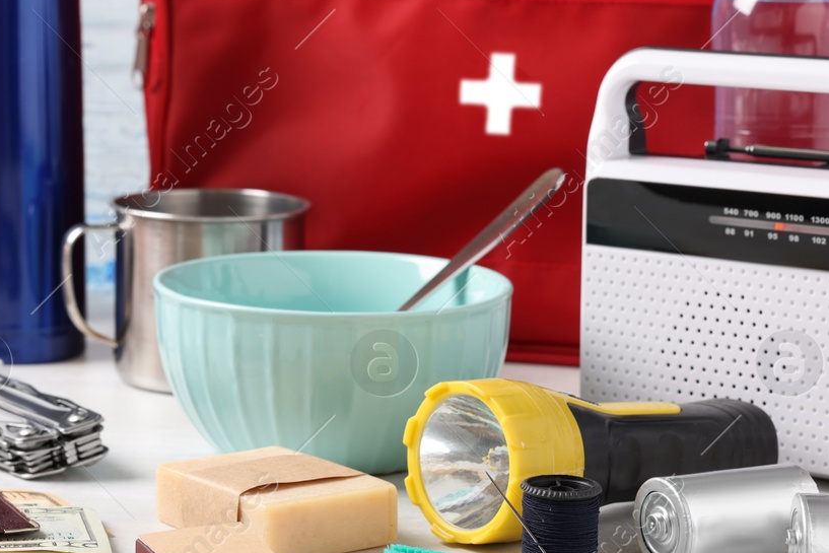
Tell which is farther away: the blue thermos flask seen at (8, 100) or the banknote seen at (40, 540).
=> Looks like the blue thermos flask.
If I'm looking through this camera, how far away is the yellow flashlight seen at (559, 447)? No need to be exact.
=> Its depth is about 821 millimeters.
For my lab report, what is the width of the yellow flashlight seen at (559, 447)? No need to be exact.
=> Roughly 55 millimeters.
